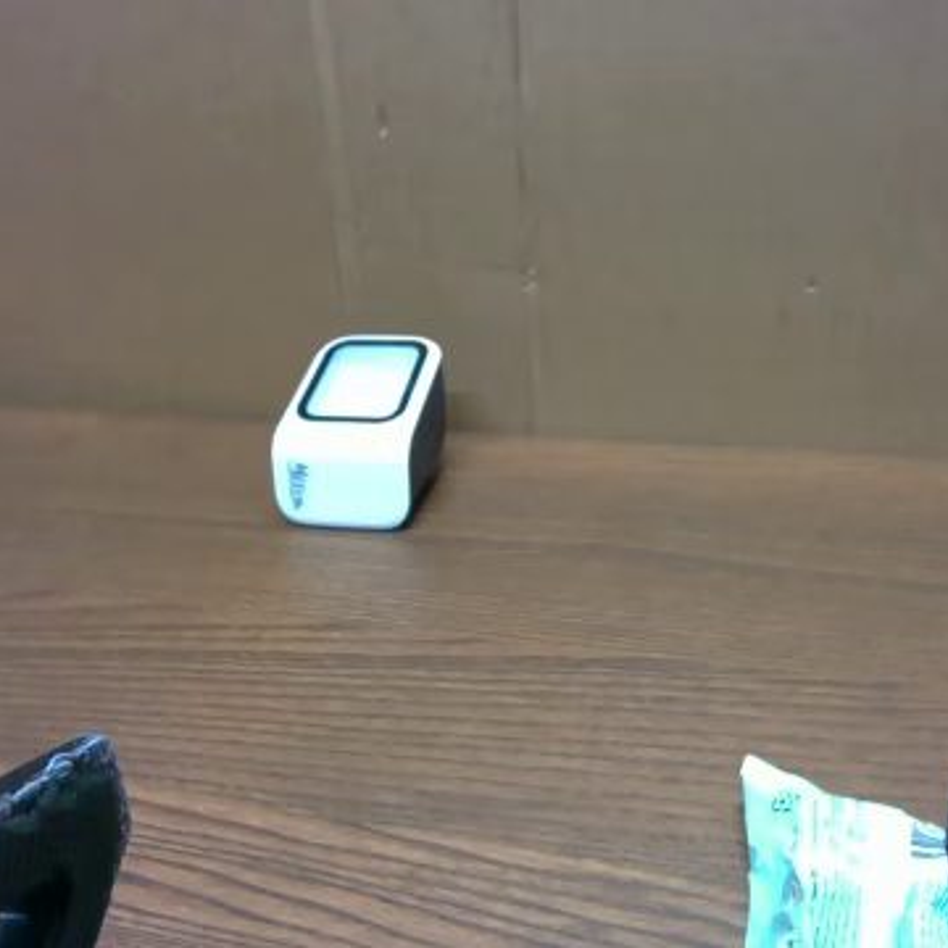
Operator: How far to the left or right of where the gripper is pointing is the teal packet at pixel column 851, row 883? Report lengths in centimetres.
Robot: 9.7 cm right
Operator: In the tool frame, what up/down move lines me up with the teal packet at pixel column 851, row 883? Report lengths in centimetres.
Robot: 15.1 cm down
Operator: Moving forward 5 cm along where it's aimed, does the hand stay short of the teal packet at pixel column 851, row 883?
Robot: Yep
